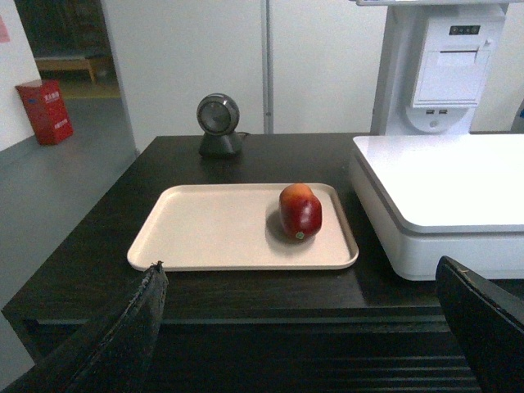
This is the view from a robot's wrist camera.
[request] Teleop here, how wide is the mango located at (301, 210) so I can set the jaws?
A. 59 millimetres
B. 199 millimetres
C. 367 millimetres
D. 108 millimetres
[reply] A. 59 millimetres
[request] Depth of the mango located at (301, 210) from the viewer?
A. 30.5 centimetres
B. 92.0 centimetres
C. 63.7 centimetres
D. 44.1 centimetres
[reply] D. 44.1 centimetres
